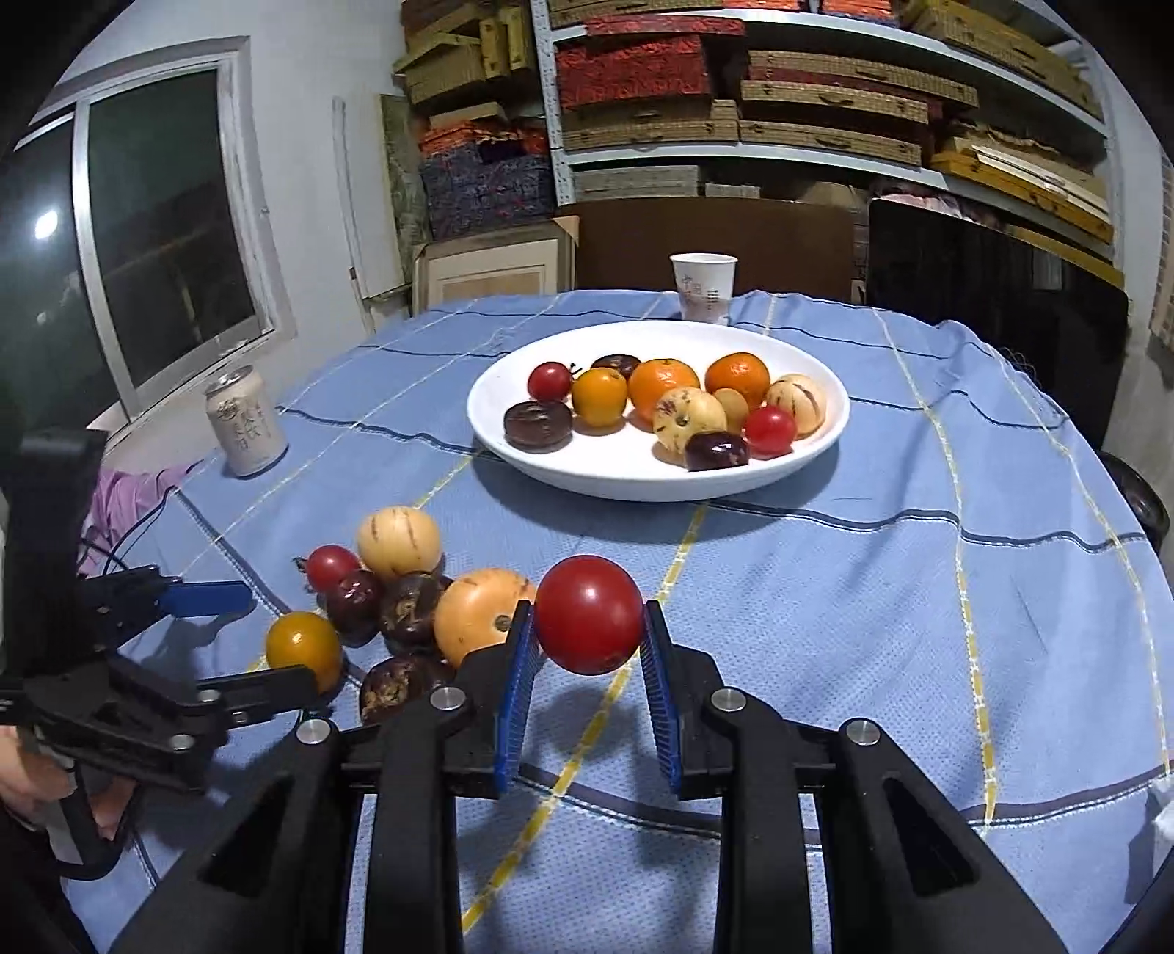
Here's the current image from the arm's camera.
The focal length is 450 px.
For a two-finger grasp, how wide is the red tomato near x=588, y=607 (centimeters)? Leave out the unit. 2.9
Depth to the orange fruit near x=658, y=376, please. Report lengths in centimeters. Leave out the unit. 27.2
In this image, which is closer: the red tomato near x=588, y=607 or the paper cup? red tomato
